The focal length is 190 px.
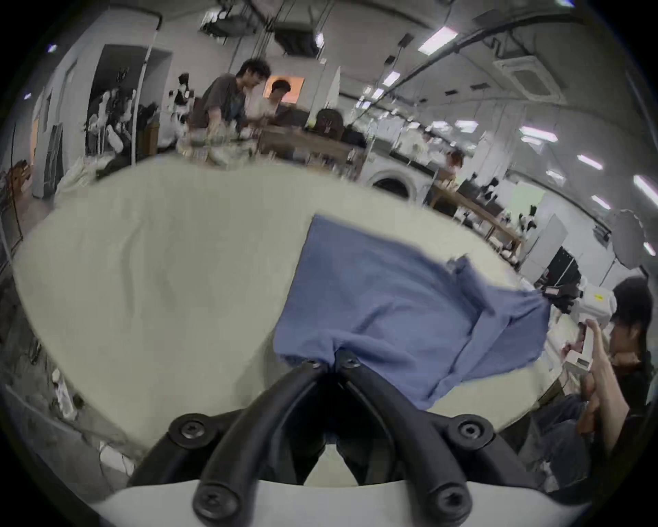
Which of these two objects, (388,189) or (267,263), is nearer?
(267,263)

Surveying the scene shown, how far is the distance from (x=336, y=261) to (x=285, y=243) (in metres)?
0.091

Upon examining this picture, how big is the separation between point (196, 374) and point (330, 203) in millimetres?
517

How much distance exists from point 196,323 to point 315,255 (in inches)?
8.07

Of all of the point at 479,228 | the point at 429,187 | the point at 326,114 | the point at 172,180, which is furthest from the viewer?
the point at 479,228

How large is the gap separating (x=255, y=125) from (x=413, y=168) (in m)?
1.234

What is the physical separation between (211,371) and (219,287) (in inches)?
4.16

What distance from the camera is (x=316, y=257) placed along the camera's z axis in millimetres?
315

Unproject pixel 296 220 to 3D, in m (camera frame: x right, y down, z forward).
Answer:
(-0.070, -0.091, 0.402)

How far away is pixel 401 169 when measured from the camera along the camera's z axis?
4.317 ft

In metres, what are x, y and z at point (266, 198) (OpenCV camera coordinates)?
(-0.154, -0.161, 0.449)

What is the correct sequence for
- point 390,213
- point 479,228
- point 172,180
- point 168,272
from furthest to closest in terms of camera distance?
1. point 479,228
2. point 390,213
3. point 172,180
4. point 168,272

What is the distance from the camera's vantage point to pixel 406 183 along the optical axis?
138.8cm

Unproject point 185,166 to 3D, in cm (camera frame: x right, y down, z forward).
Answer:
(-48.6, -33.0, 49.2)

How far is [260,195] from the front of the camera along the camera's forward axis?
455 mm

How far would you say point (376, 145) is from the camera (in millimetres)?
1237

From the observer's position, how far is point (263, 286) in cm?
24.2

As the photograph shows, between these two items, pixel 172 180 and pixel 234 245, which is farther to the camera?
pixel 172 180

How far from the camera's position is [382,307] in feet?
0.779

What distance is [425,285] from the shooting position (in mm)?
330

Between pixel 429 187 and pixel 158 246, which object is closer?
pixel 158 246

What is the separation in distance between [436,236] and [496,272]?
35.0 centimetres

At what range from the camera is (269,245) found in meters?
0.308
